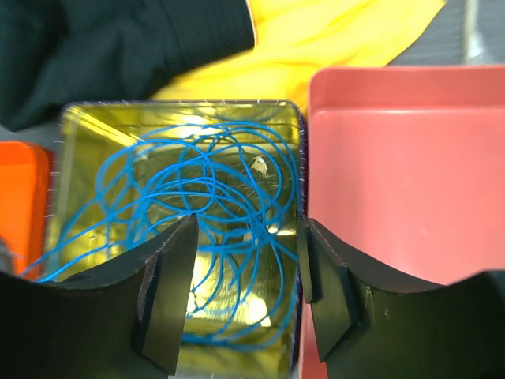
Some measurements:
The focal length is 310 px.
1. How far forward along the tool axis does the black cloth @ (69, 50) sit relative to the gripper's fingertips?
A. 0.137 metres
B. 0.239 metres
A. 0.137 metres
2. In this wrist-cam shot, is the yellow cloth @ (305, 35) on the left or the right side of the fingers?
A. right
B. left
A. right
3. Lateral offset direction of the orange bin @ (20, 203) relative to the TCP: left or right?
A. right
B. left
B. left
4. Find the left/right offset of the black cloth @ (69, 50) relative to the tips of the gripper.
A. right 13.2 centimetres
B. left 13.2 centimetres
B. left 13.2 centimetres
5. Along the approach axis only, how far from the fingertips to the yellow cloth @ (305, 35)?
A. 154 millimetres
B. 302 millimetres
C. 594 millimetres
A. 154 millimetres
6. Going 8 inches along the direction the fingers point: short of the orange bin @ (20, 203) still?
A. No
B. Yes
A. No
